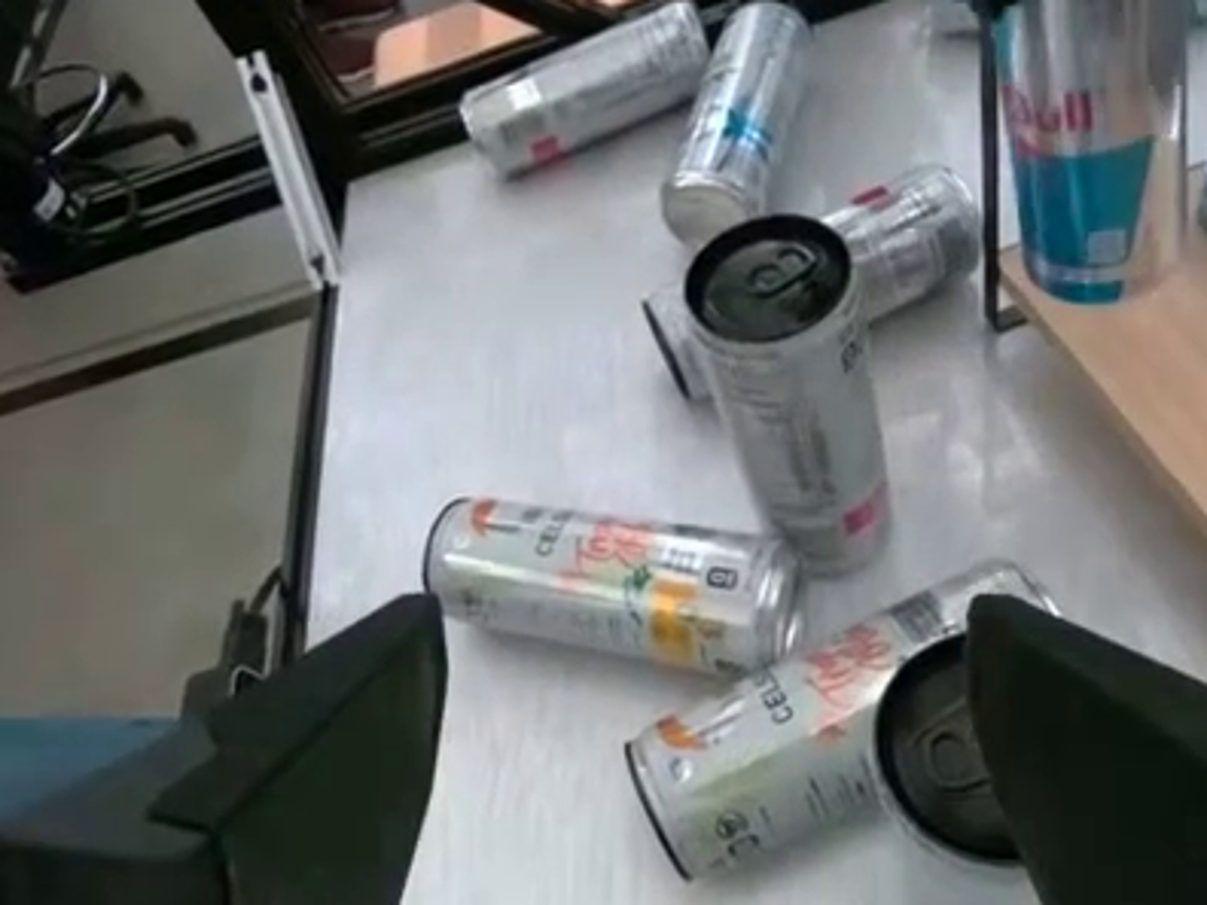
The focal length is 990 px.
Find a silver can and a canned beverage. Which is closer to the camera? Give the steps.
Silver can: at (757, 74), depth ~ 54.2 cm
Canned beverage: at (614, 77), depth ~ 59.7 cm
Comparison: 54.2 < 59.7
Closer: silver can
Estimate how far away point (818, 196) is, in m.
0.562
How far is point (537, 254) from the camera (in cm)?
60.8
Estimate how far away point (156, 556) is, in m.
1.659
